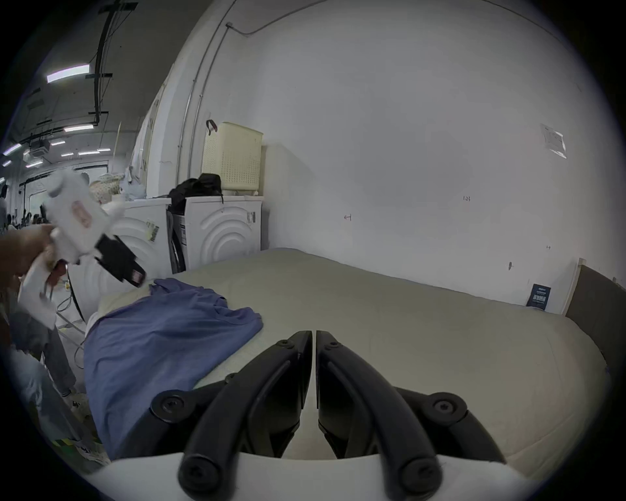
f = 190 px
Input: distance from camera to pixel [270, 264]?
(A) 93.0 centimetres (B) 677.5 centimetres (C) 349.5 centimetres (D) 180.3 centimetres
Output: (A) 93.0 centimetres
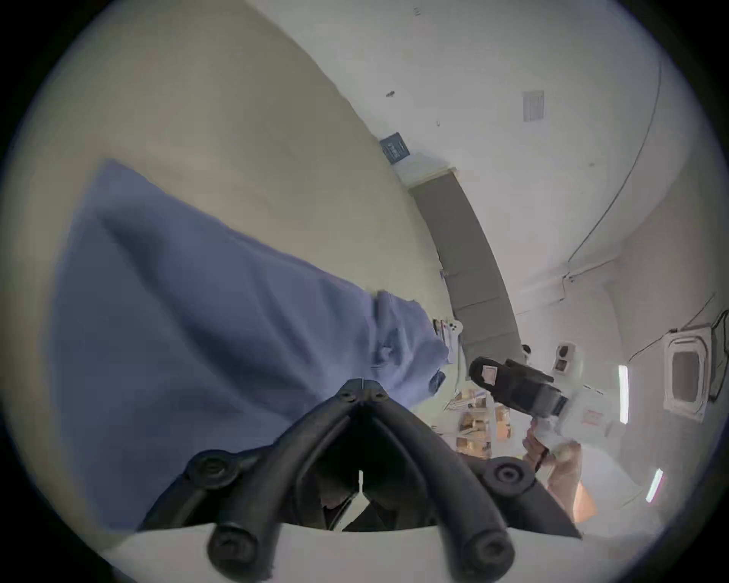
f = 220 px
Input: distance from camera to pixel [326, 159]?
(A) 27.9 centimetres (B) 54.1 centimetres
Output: (A) 27.9 centimetres
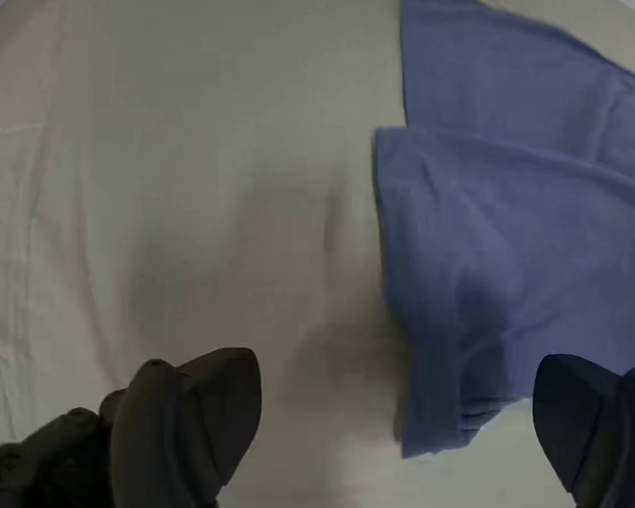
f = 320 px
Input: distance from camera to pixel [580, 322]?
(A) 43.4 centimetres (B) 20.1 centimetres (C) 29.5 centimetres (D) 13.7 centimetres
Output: (D) 13.7 centimetres
